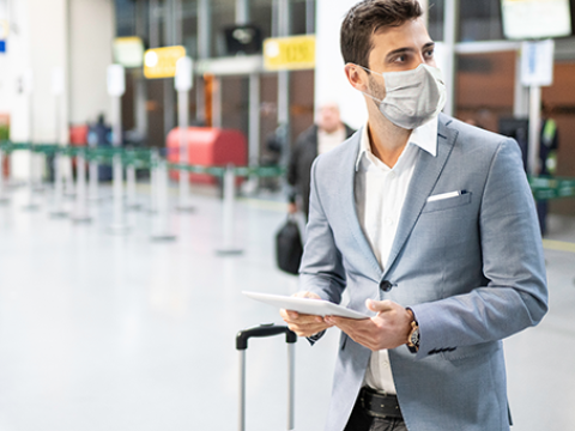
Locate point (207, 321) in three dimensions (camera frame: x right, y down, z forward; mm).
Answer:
(-584, 776, 5390)

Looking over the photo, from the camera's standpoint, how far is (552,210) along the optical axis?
442 inches

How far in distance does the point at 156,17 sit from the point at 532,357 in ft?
49.5

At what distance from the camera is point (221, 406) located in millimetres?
3796

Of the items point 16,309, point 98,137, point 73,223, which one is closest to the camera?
point 16,309

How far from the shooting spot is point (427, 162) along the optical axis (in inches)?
59.6

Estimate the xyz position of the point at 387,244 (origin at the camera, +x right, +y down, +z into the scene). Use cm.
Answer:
(21, 6, 158)

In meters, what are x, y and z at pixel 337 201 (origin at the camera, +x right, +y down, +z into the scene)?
(0.11, -0.03, 1.65)

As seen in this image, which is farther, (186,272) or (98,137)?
(98,137)

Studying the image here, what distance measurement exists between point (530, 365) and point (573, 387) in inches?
15.3

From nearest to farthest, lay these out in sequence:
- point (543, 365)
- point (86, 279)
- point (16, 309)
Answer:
point (543, 365)
point (16, 309)
point (86, 279)

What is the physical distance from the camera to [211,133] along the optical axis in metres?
14.3

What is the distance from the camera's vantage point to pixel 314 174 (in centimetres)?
178

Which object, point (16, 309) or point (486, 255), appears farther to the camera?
point (16, 309)

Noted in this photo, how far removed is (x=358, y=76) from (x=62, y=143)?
15525 millimetres

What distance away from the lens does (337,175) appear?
1.67m

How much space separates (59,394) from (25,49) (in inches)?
544

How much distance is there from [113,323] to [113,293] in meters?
0.94

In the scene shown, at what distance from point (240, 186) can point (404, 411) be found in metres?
13.1

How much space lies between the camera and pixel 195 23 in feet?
55.0

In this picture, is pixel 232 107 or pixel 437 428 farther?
pixel 232 107

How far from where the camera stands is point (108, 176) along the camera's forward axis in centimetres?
1644

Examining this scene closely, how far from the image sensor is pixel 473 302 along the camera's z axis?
1.42m
